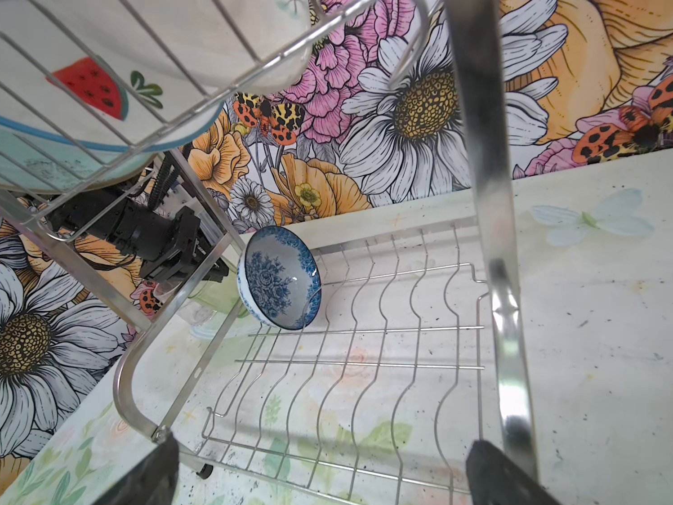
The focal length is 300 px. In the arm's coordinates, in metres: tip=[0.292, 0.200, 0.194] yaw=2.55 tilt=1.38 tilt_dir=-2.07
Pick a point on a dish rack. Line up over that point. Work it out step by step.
Dish rack: pixel (501, 276)
Going straight down, the gripper lands: below the image
Gap right in the image ≈ 0.080 m
Gap up in the image ≈ 0.064 m
Image right, in the arm's axes = (cos(yaw), sin(yaw)) = (cos(2.55), sin(2.55)) = (-0.830, 0.558)
Image up, in the arm's axes = (-sin(yaw), cos(yaw)) = (-0.558, -0.830)
Move = gap right × image right + gap up × image up = 0.080 × (-0.830, 0.558) + 0.064 × (-0.558, -0.830) = (-0.102, -0.008) m
New position = tip + move = (0.292, 0.200) + (-0.102, -0.008) = (0.190, 0.192) m
Distance to move = √((-0.102)² + (-0.008)²) = 0.102 m
Lined up to begin with (within 0.02 m)? 0.102 ≥ 0.02, so no
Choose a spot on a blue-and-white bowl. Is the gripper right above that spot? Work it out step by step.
Blue-and-white bowl: pixel (279, 276)
Going straight down, the gripper lands: below the image
Gap right in the image ≈ -0.112 m
Gap up in the image ≈ 0.278 m
Image right, in the arm's axes = (cos(yaw), sin(yaw)) = (cos(2.55), sin(2.55)) = (-0.830, 0.558)
Image up, in the arm's axes = (-sin(yaw), cos(yaw)) = (-0.558, -0.830)
Move = gap right × image right + gap up × image up = -0.112 × (-0.830, 0.558) + 0.278 × (-0.558, -0.830) = (-0.062, -0.293) m
New position = tip + move = (0.292, 0.200) + (-0.062, -0.293) = (0.230, -0.093) m
Distance to move = √((-0.062)² + (-0.293)²) = 0.299 m
Lined up (within 0.02 m)? 0.299 ≥ 0.02, so no
